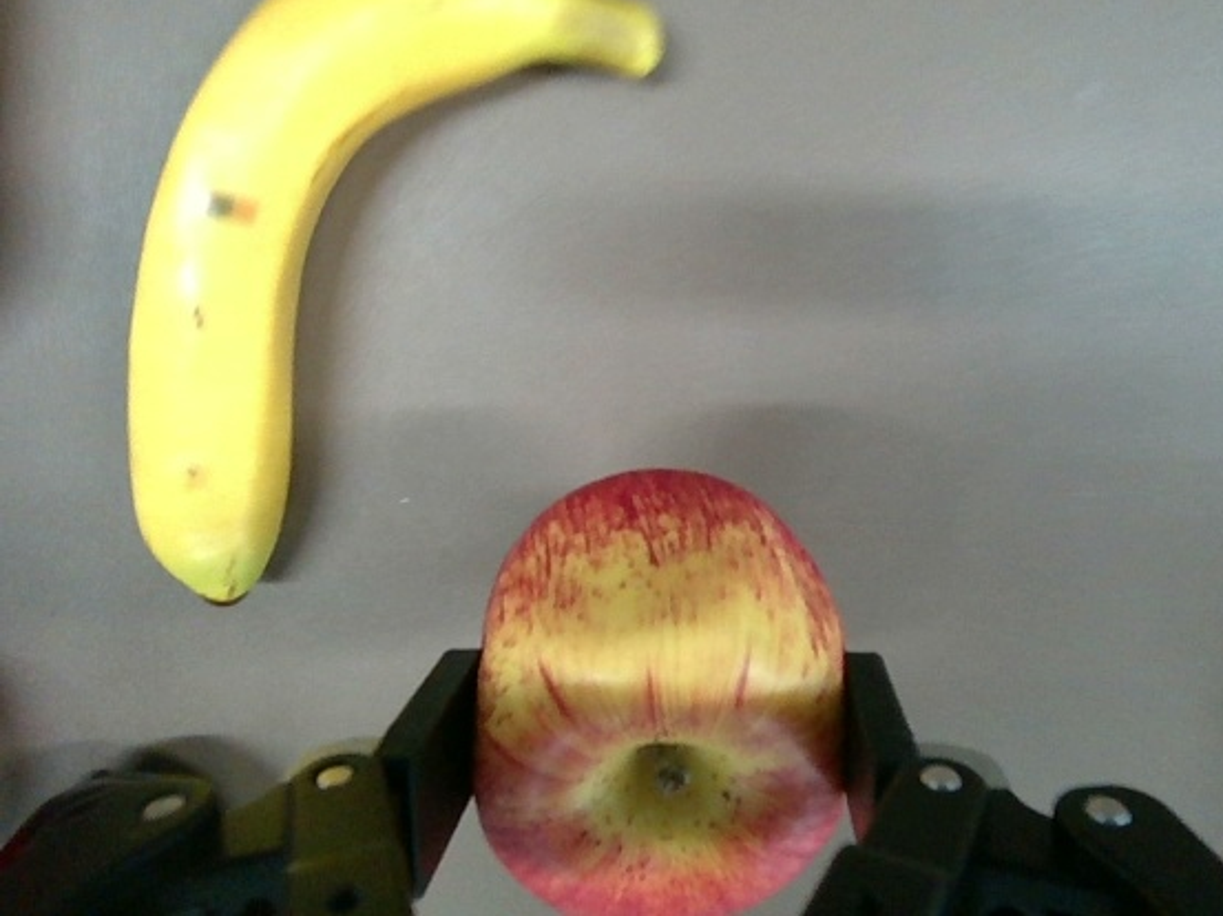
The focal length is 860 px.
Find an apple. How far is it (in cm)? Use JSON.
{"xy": [655, 766], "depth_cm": 13.9}
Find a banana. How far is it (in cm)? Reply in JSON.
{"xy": [405, 18], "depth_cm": 19.3}
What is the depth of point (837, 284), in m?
0.251
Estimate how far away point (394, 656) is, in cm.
25.5
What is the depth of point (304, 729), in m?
0.256
